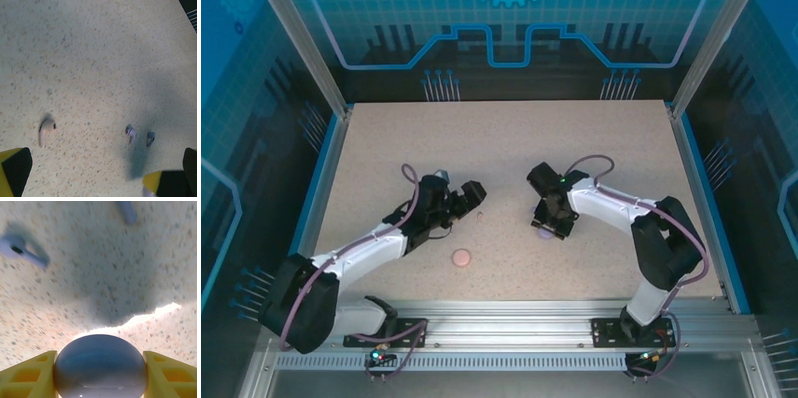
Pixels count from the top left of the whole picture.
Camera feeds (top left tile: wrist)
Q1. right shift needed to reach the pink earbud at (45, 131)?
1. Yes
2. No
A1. 2

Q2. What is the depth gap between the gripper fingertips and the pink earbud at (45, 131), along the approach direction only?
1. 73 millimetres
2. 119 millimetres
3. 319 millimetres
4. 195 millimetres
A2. 1

